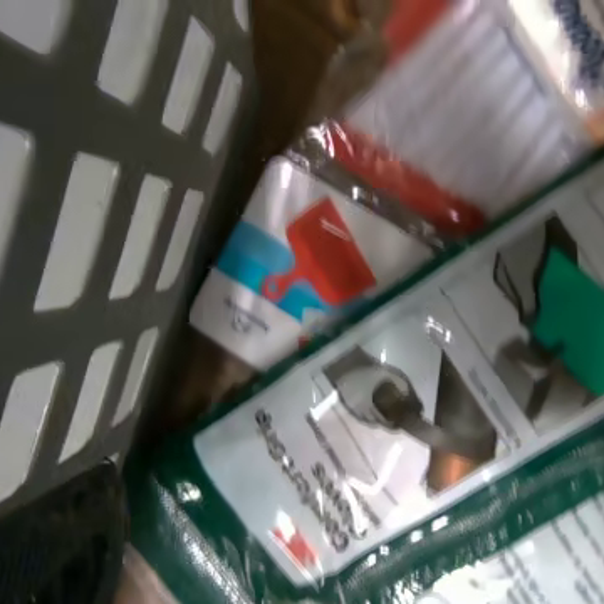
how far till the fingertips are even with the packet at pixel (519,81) 0.104 m.
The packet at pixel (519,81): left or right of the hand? Right.
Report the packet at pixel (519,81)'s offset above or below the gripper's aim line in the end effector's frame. 0.060 m up.
